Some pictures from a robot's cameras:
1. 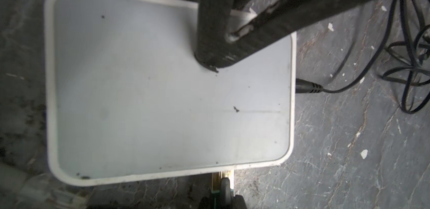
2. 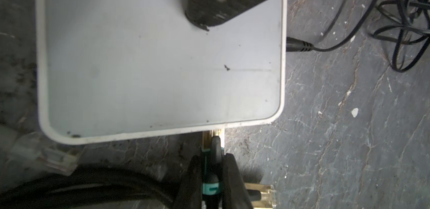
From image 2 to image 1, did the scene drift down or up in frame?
down
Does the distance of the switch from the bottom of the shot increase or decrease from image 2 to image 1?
decrease
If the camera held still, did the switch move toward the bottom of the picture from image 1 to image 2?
no
